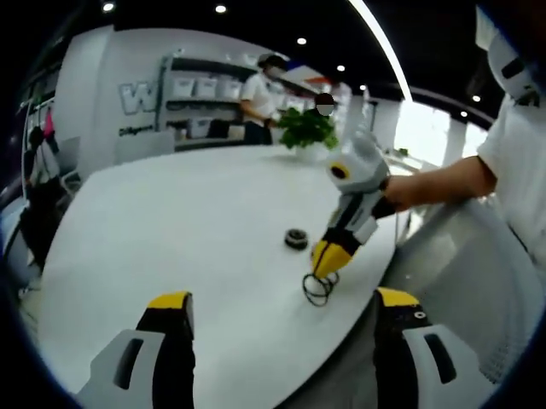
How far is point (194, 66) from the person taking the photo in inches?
63.26

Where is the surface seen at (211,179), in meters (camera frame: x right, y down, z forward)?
(-0.231, -0.103, 0.586)

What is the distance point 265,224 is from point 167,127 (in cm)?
252.7

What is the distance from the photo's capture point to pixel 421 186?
0.211 metres

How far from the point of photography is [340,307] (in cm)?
20.7

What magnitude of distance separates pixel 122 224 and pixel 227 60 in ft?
7.686

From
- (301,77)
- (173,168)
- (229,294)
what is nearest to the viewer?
(229,294)

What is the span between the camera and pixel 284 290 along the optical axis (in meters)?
0.228

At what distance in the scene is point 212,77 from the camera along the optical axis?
80.57 inches

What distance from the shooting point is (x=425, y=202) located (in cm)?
21.8

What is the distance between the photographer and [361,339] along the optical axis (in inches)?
6.62

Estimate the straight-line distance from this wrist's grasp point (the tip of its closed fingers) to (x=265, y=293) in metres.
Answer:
0.119

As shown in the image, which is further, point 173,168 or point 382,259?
point 173,168

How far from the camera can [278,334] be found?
0.169m

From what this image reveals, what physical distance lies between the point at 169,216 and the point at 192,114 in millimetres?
2540

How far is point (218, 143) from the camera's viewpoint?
2.662 metres

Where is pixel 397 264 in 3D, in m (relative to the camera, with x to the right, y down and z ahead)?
(0.245, 0.114, 0.306)

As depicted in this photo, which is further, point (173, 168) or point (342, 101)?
point (342, 101)

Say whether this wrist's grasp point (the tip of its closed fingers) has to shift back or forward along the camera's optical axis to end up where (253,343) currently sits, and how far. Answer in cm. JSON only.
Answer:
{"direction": "forward", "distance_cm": 3.8}

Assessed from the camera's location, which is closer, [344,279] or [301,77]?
[344,279]

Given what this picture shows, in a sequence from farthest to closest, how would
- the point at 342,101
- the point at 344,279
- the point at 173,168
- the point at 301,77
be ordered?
the point at 342,101 > the point at 301,77 > the point at 173,168 > the point at 344,279

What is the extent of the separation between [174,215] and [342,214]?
1.122ft

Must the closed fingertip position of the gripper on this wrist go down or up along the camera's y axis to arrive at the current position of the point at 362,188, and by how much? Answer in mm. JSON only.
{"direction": "up", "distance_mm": 86}

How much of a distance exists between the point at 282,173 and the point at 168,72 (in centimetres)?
191.1

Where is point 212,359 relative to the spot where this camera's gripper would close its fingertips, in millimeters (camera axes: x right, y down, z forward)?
(-71, 94, 13)

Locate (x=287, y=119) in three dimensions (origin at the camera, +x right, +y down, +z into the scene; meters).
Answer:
(0.050, -0.483, 0.891)

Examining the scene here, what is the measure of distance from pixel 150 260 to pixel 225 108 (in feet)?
9.529
